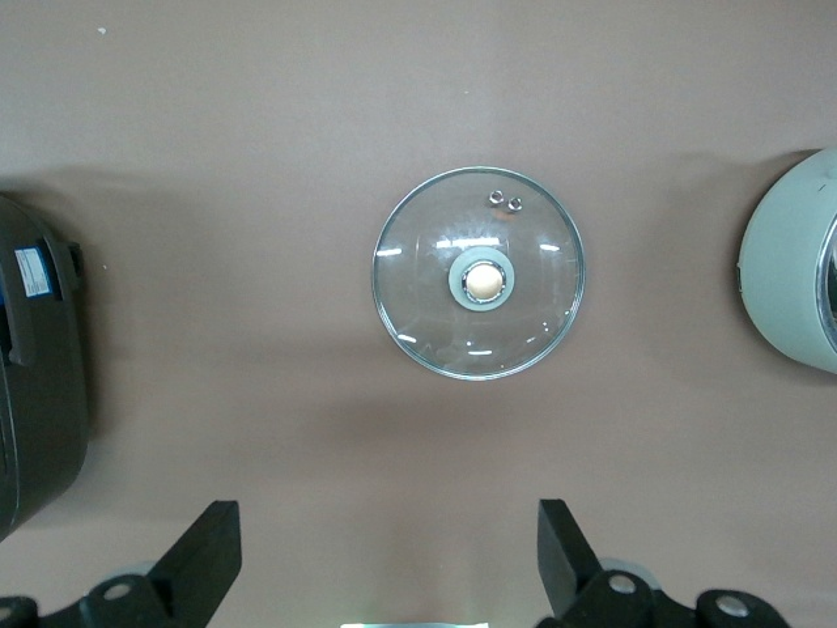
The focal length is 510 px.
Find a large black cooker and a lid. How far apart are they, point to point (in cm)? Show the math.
Large black cooker: at (39, 380), depth ≈ 47.6 cm
Lid: at (479, 272), depth ≈ 53.5 cm
Offset across the image ≈ 43.6 cm
Depth offset = 53.5 - 47.6 = 5.9 cm
Total distance = sqrt(offset across the image^2 + depth offset^2) = sqrt(43.6^2 + 5.9^2) = 44.0 cm
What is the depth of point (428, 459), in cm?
61.5
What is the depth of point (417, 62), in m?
0.525
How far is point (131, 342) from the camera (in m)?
0.580
